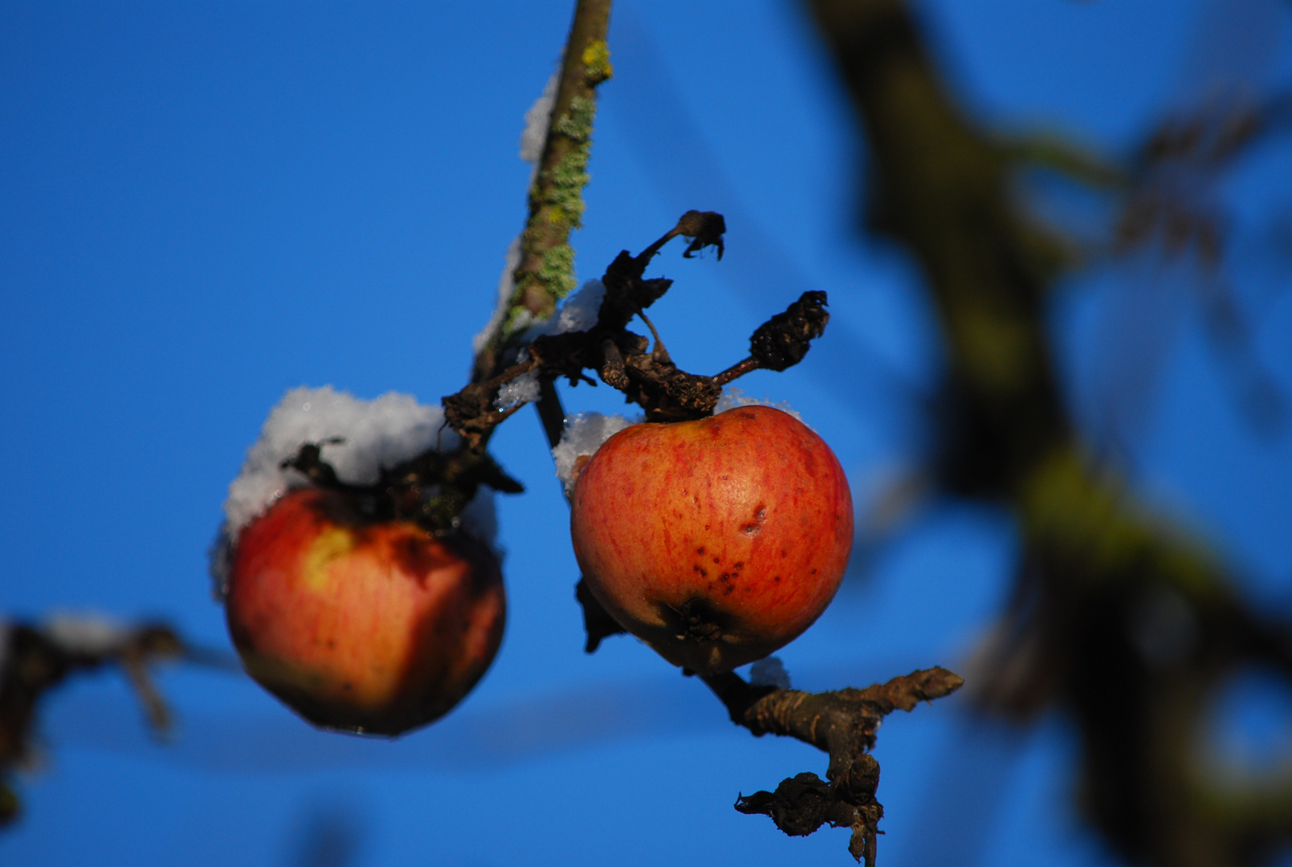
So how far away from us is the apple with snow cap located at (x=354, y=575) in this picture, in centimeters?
about 29.1 cm
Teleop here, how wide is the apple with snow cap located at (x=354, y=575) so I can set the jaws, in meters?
about 0.063 m
